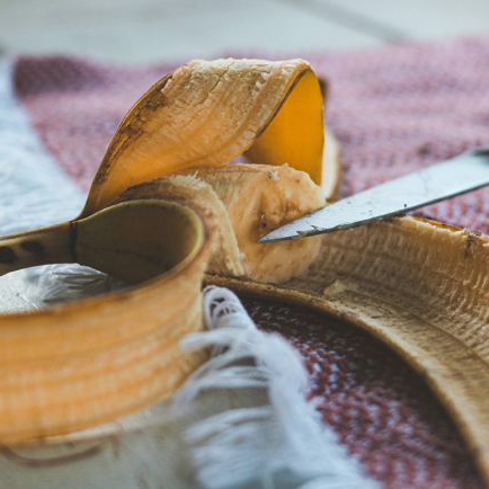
Width across the broken banana piece, please.
(a) 2.0 centimeters
(b) 1.2 centimeters
(c) 3.5 centimeters
(d) 6.0 centimeters
=> (c)
Could you estimate how far the metal blade at <403, 195> is from the camera?
(a) 26.0 centimeters
(b) 36.5 centimeters
(c) 51.1 centimeters
=> (b)
